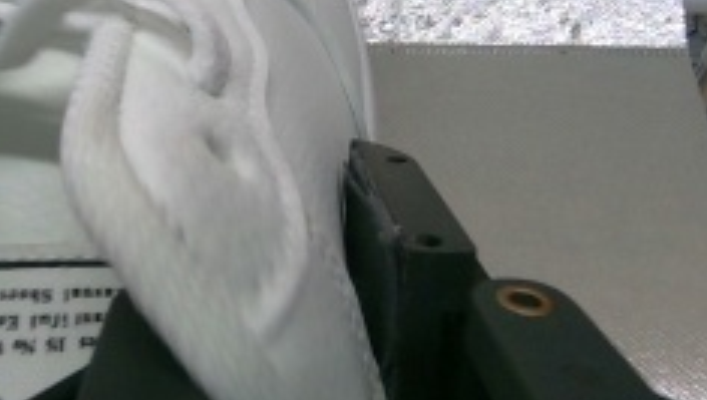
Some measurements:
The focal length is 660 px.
Work out whether the surface at (555, 278) or the surface at (206, 206) is the more distant one. Tell me briefly.
The more distant is the surface at (555, 278).
what is distance of the surface at (497, 115) to the camera
Tell me briefly.
It's roughly 0.197 m from the lens.
Taking depth into account, what's the distance between the surface at (269, 377) and the surface at (497, 115)? Tell me briefly.
Best guess: 0.151 m.
distance from camera to the surface at (269, 377)? Tell me briefly.
Approximately 0.060 m.
If I'm looking through this camera, how far away is the surface at (452, 395)? Tell me briefly.
About 0.078 m.
Please verify whether the lens is less than 0.03 m from the surface at (163, 242).
No
In this picture, how far from the camera is the surface at (266, 175)? Tell me briefly.
Approximately 0.069 m.
